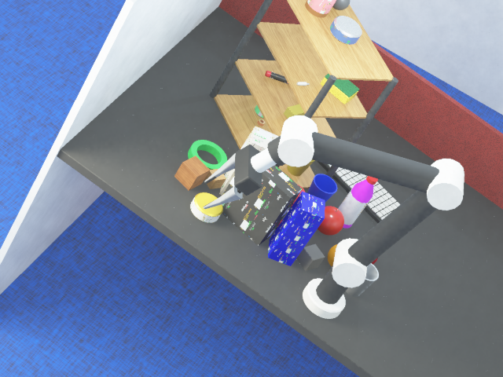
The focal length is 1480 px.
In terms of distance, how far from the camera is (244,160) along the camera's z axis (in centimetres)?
371.0

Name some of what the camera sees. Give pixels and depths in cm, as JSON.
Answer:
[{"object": "can", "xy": [346, 30], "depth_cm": 401.7}]

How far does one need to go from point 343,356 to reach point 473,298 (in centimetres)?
57.6

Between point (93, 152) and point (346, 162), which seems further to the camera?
point (93, 152)

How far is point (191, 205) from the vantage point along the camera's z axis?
157.30 inches

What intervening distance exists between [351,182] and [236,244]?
531mm

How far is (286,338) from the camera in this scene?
496.0 cm

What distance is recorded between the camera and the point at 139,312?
15.582 feet

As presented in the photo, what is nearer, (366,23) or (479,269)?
(479,269)

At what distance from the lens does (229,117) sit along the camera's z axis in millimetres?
4334

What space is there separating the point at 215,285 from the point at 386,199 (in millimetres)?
849

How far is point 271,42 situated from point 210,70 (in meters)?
0.360

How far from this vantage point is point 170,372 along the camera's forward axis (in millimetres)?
4633

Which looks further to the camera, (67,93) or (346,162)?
(67,93)

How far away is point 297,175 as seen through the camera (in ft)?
14.052

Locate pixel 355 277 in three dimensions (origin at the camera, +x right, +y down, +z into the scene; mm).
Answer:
(270, 231, 3836)

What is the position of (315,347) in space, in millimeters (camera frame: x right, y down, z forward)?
(216, 537, 4993)

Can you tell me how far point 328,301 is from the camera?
3.924 metres
